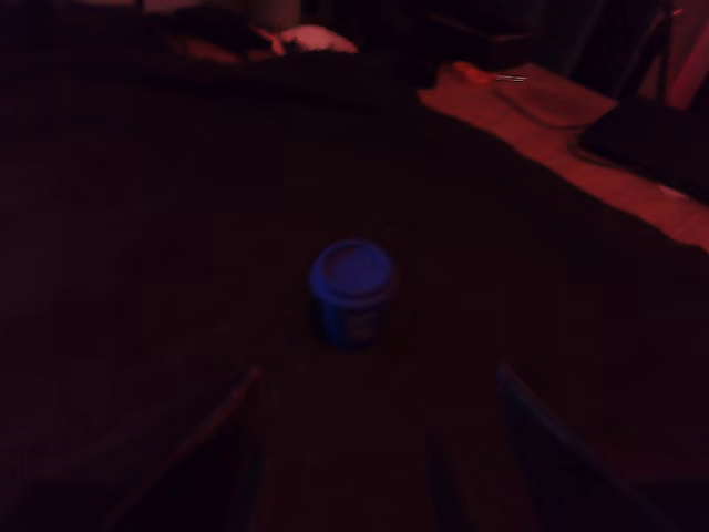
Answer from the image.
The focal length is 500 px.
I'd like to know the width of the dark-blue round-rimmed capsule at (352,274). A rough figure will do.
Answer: About 0.03 m.
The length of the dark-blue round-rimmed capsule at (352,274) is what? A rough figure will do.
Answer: 0.05 m, roughly.
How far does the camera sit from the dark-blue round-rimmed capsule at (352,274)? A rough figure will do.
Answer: The dark-blue round-rimmed capsule at (352,274) sits about 0.20 m away.
